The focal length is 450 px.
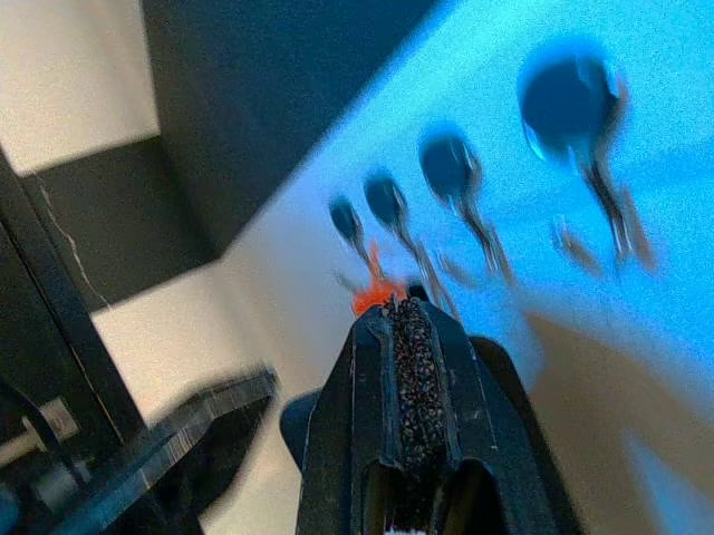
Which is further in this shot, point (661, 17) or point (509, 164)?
point (509, 164)

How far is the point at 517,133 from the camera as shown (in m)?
0.104

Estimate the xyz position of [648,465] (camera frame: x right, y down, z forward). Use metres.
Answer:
(0.073, 0.051, 0.112)

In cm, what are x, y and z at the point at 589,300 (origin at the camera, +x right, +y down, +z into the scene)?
(5.6, 1.0, 10.8)

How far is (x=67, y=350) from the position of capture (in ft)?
1.741

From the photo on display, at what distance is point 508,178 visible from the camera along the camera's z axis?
0.112m

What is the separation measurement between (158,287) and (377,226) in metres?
0.484

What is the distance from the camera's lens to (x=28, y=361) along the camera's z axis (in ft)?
1.688

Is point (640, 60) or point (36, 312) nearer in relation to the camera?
point (640, 60)

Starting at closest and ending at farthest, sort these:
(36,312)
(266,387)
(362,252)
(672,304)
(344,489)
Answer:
(344,489)
(672,304)
(266,387)
(362,252)
(36,312)

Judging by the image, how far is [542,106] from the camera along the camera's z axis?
0.095 m

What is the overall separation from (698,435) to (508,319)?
0.052m

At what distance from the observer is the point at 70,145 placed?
0.568m

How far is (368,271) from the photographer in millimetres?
208

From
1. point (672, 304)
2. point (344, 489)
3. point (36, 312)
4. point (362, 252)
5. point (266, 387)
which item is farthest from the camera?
point (36, 312)

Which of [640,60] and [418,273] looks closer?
[640,60]

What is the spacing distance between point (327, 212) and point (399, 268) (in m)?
0.060

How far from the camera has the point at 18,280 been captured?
522 mm

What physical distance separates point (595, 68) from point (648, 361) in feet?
0.211

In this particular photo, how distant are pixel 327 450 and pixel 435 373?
0.023 metres

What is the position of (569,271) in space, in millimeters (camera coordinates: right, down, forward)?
(51, 3, 109)

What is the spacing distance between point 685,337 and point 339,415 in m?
0.072

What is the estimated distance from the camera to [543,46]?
0.297ft
